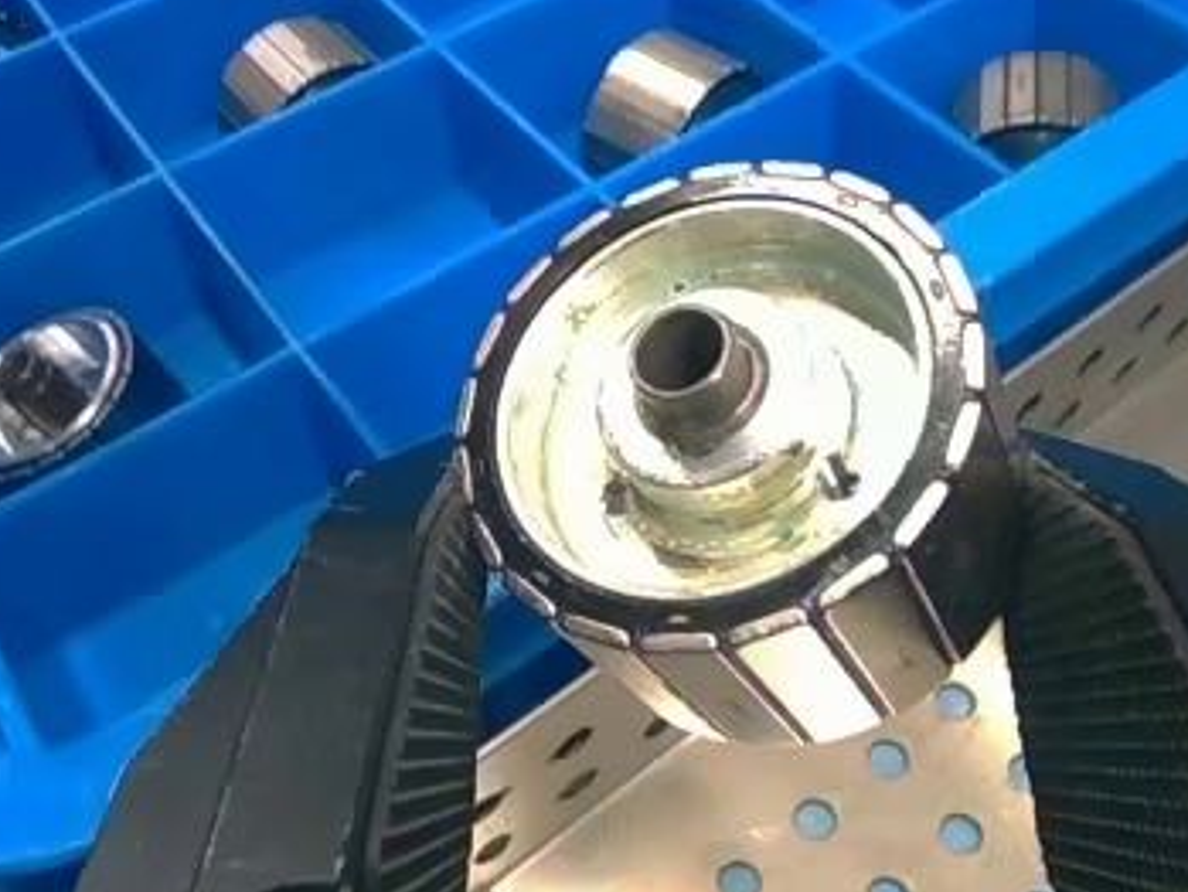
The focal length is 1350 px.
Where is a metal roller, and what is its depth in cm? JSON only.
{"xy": [294, 59], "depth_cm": 27.1}
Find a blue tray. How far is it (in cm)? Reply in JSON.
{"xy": [314, 263], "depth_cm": 26.8}
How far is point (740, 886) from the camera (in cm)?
19.4
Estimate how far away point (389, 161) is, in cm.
26.8
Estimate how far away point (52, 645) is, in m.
0.214
